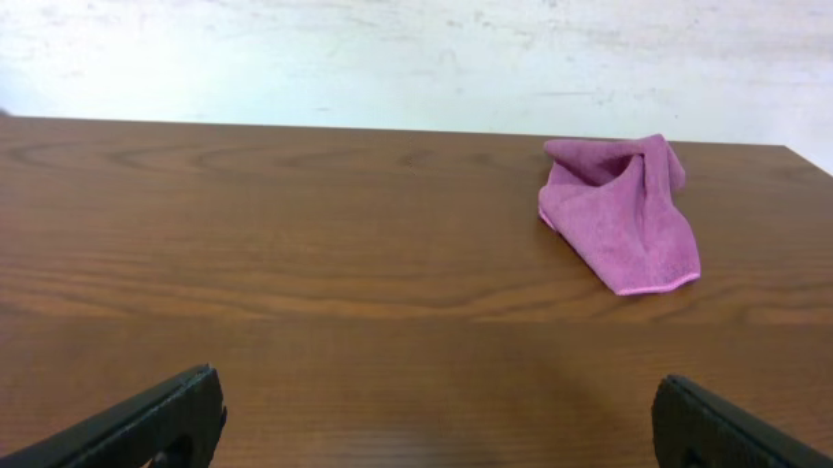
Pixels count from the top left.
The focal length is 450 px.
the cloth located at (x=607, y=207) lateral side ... right
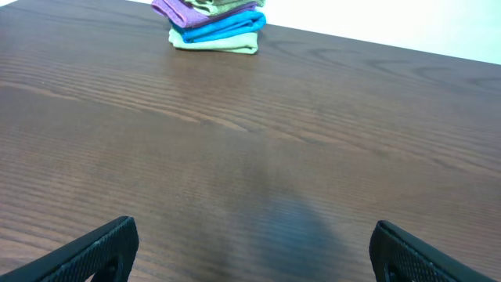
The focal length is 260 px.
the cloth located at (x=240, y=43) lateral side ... left
